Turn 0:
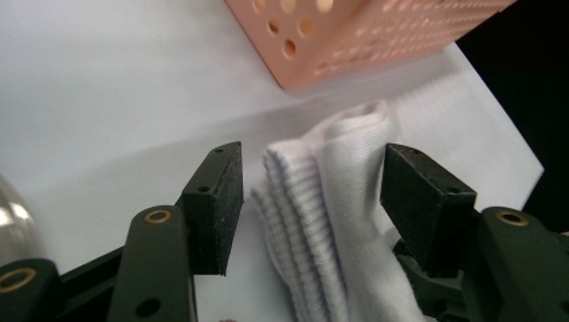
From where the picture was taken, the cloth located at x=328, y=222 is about 10cm away.
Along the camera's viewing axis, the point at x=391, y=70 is 25cm out.
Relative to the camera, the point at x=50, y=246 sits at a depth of 9cm.
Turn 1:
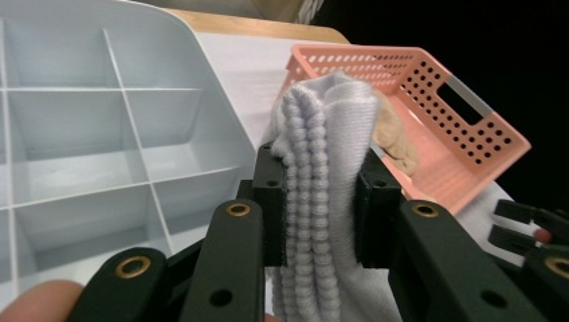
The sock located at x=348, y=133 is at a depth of 9cm.
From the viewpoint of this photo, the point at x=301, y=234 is 9cm away.
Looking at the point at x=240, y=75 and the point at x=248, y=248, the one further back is the point at x=240, y=75.
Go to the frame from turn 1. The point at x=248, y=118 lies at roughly 33cm from the camera.
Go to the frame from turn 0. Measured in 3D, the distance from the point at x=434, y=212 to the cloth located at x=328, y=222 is 3cm.
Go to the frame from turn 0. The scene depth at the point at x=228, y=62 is 15cm.
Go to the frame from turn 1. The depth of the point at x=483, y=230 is 37cm.
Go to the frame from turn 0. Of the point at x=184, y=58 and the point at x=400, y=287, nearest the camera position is the point at x=400, y=287.
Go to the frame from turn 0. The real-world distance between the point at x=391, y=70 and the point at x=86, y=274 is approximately 25cm.
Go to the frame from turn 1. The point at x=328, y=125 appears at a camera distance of 9cm.
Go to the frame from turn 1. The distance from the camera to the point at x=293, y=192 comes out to 9cm.
